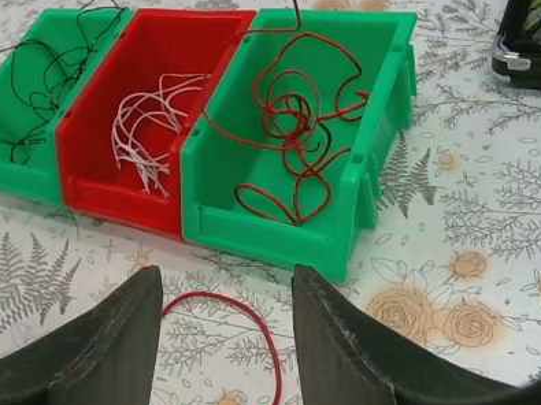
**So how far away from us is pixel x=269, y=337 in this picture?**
35.0 cm

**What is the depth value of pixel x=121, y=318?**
10.1 cm

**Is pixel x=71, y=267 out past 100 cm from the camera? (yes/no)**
no

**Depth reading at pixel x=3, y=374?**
7.2 cm

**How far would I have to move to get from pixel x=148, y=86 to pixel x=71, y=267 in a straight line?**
17.4 cm

